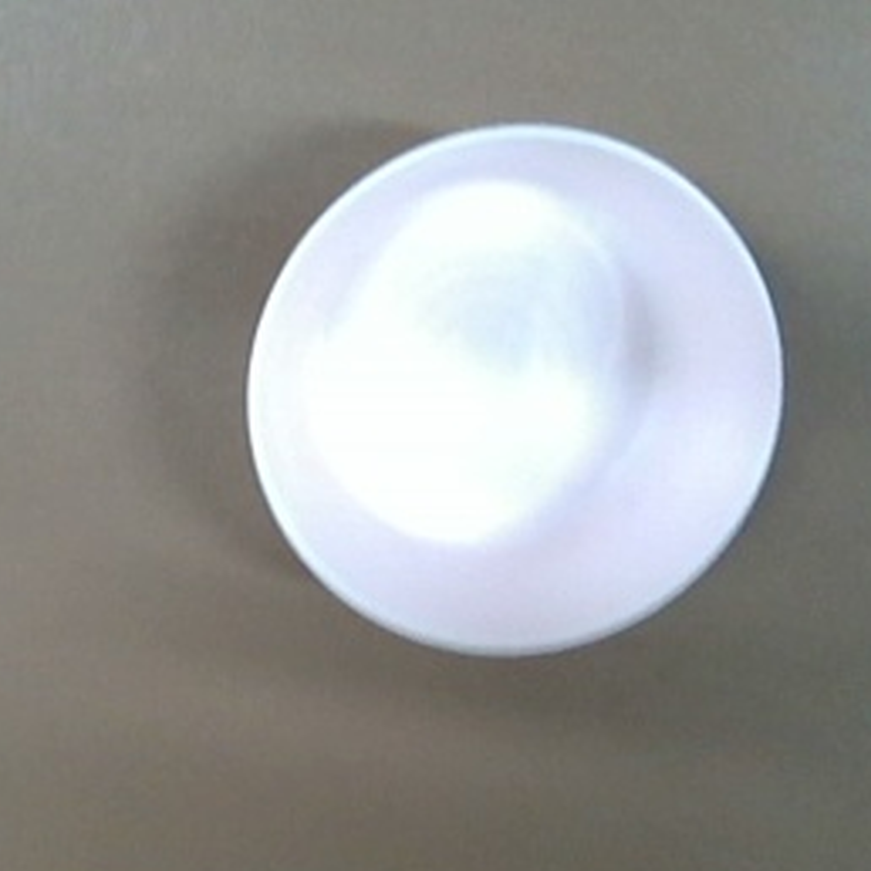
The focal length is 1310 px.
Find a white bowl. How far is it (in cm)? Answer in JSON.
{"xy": [514, 373], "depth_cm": 33.0}
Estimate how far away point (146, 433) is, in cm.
34.0
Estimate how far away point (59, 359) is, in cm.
33.5
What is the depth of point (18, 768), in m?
0.37
